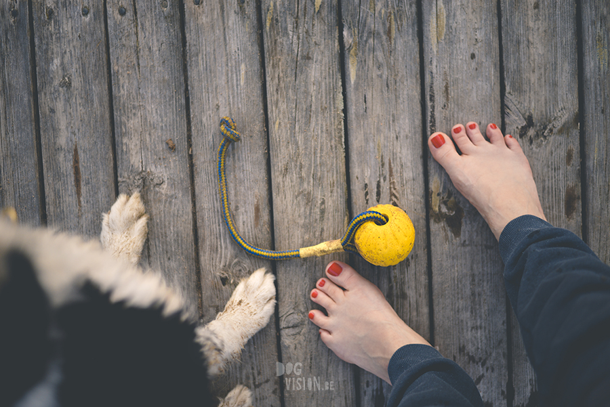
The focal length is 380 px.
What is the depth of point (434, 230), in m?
0.482
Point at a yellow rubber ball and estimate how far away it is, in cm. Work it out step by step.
Location: (385, 237)
Edges: (365, 259), (407, 215)
Size in pixels = √((407 − 365)² + (259 − 215)²) = 61 px
Actual size ≈ 6.8 cm
Depth = focal length × actual size / size in pixels = 380 × 6.8 / 61 = 42.4 cm
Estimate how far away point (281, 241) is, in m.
0.482
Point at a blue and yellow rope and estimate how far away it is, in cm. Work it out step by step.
Location: (286, 254)
Edges: (218, 173), (356, 252)
Size in pixels = √((356 − 218)² + (252 − 173)²) = 159 px
Actual size ≈ 19.6 cm
Depth = focal length × actual size / size in pixels = 380 × 19.6 / 159 = 46.8 cm
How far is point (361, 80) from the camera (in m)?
0.474
